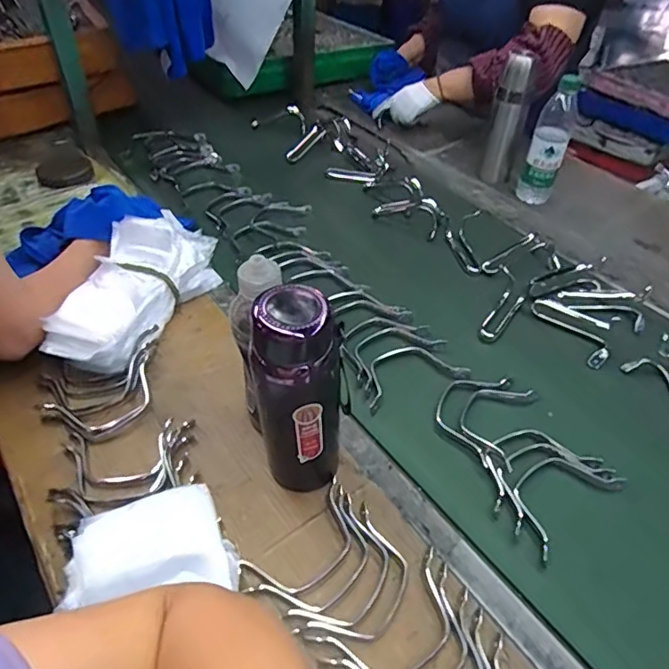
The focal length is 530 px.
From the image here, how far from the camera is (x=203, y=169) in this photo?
1.08 meters

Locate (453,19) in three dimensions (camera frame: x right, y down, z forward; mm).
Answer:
(305, -811, 1375)

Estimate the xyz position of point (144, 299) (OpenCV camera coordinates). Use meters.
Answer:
(-0.247, -0.046, 0.695)

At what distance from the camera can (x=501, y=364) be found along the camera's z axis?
2.322 ft

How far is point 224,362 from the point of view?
0.71 meters

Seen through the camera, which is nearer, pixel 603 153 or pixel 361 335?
pixel 361 335

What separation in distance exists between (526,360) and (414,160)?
59.2cm

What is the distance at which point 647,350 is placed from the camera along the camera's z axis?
2.315ft

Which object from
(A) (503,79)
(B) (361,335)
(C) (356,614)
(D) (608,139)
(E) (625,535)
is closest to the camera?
(C) (356,614)

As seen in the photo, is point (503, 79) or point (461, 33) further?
point (461, 33)

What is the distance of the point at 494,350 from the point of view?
2.383 feet

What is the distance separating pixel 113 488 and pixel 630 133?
249.4 cm

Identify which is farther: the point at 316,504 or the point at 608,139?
the point at 608,139

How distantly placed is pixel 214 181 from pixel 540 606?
2.909 feet

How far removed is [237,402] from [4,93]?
88.5cm

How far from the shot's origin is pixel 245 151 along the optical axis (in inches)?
46.30

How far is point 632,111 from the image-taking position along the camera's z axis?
7.619 ft

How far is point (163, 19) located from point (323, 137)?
0.37 metres

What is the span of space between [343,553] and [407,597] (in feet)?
0.23

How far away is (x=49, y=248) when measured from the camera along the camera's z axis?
0.82 metres

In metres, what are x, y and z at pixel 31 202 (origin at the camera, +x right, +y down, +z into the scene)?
(-0.540, -0.235, 0.953)

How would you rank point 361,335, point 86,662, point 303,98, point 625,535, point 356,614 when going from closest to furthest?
point 86,662 → point 356,614 → point 625,535 → point 361,335 → point 303,98

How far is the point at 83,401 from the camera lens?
2.155 ft
